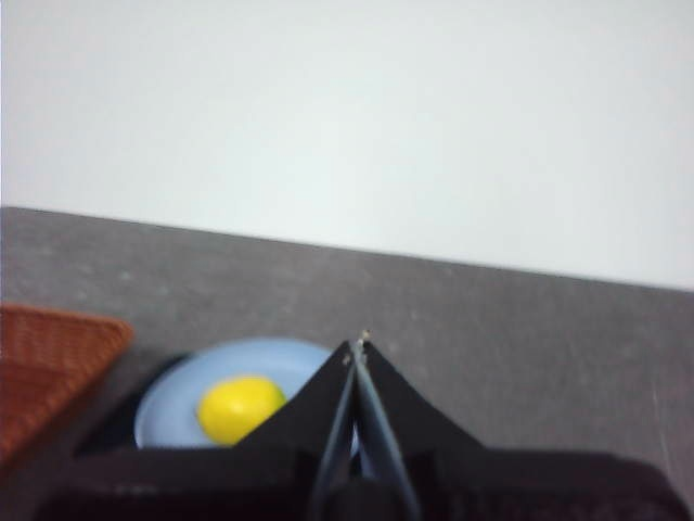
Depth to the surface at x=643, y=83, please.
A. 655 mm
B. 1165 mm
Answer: A
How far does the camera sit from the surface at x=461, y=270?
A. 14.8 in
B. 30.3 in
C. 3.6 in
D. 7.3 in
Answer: B
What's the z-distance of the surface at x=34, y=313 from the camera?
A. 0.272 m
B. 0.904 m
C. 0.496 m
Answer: C
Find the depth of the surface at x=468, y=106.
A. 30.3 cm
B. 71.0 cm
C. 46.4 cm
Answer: B
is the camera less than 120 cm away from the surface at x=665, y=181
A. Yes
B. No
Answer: A
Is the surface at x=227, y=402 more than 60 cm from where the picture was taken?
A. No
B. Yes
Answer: A
